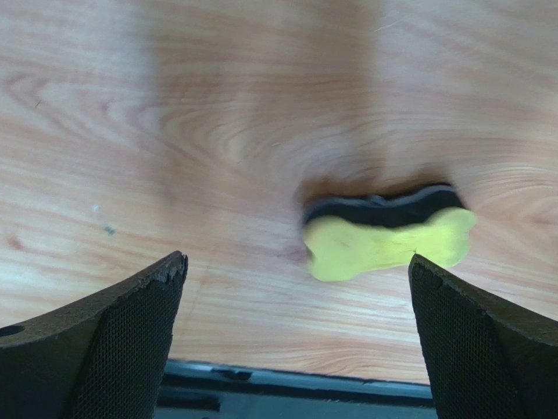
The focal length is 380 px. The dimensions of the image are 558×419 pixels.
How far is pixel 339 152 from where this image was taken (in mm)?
156

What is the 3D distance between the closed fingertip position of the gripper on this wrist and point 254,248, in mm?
46

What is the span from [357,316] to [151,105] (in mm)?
168

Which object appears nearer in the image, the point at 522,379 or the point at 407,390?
the point at 522,379

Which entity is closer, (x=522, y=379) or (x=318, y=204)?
(x=522, y=379)

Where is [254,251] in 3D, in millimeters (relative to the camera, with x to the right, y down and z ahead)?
(-12, 21, 191)

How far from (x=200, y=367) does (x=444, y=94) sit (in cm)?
23.7

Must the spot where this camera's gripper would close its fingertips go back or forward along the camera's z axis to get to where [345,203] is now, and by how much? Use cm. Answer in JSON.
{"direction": "forward", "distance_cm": 1.9}

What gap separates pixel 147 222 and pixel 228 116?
0.219 feet

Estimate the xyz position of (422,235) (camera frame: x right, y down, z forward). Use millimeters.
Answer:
(62, 11, 160)

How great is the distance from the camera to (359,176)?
0.16 m

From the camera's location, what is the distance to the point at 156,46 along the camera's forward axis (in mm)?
128

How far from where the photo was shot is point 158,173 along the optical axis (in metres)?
0.16

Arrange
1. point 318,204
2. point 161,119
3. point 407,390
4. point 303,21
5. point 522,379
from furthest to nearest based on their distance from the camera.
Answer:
point 407,390 → point 318,204 → point 161,119 → point 303,21 → point 522,379

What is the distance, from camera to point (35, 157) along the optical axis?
0.502 feet

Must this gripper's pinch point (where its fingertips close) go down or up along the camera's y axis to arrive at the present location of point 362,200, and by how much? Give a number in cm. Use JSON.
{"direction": "up", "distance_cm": 2.5}

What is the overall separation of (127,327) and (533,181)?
179 millimetres

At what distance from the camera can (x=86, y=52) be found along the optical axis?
0.13m

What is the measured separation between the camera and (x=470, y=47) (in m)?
0.13

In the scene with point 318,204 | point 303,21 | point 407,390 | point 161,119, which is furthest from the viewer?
point 407,390

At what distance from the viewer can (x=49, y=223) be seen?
17.5 cm

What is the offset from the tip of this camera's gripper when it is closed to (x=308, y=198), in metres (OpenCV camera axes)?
(0.007, -0.025, 0.022)

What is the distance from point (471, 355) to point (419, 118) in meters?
0.09

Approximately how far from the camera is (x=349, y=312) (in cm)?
22.9

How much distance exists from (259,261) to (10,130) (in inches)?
4.65

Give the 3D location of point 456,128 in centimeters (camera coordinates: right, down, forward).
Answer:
(7.3, -3.3, 15.1)

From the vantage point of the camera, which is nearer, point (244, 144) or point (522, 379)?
point (522, 379)
